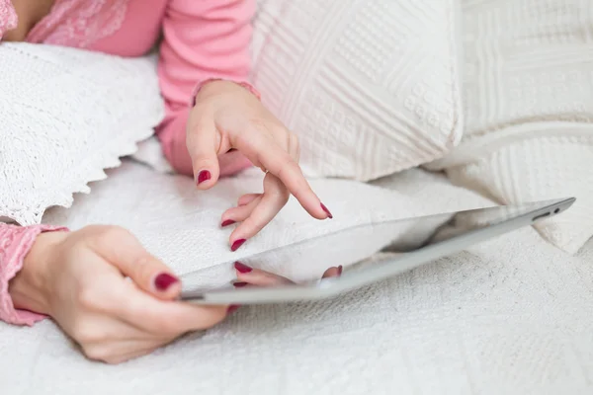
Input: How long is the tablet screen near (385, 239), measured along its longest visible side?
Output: 22.0 centimetres
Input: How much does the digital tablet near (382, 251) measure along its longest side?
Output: 22.5 centimetres
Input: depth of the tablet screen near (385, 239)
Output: 52.7 centimetres
